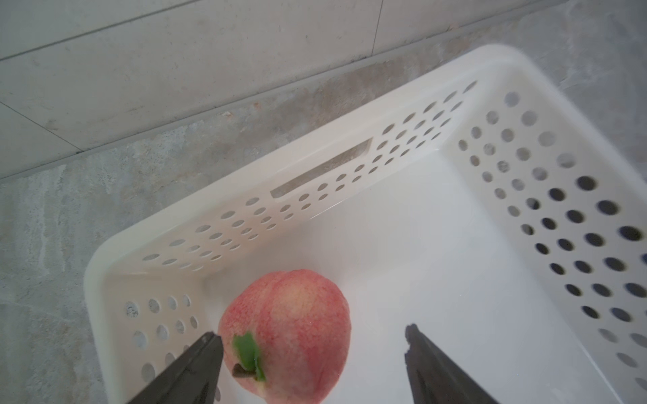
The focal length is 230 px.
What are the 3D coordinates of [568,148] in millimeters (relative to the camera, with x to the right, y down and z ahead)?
(126, -28, 112)

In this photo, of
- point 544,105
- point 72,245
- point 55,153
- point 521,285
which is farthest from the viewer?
point 55,153

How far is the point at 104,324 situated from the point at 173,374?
0.187 feet

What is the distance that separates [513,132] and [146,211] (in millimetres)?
273

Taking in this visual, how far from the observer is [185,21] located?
17.3 centimetres

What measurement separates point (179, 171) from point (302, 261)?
0.135 meters

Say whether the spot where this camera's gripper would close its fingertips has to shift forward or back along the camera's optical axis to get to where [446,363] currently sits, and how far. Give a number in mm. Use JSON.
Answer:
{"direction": "back", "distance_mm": 26}

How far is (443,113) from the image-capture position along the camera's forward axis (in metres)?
0.133

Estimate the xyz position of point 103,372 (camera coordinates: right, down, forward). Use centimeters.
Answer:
(-8.8, 6.3, 9.3)

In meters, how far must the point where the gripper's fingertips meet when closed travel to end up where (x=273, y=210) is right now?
0.069

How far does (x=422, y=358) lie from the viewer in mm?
75

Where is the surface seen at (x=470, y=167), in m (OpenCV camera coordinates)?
(0.115, -0.029, 0.168)

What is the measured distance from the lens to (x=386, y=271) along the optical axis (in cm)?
16.6

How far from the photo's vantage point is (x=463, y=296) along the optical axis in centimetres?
16.0

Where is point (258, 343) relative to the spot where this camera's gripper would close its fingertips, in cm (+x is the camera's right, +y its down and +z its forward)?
(-2.6, 0.6, 0.6)

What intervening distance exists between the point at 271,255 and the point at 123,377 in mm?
95

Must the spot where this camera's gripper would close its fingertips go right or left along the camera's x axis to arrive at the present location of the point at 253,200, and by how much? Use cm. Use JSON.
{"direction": "left", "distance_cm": 3.2}

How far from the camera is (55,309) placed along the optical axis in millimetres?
177

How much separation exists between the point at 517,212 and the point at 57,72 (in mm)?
351

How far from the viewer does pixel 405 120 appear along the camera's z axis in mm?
120

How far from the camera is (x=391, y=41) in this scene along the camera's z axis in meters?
0.235

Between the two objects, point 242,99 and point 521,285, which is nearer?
point 521,285

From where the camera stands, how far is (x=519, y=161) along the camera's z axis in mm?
135

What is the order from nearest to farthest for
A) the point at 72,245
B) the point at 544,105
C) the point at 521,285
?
the point at 544,105 < the point at 521,285 < the point at 72,245

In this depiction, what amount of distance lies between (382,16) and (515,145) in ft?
0.549

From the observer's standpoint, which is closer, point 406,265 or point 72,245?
point 406,265
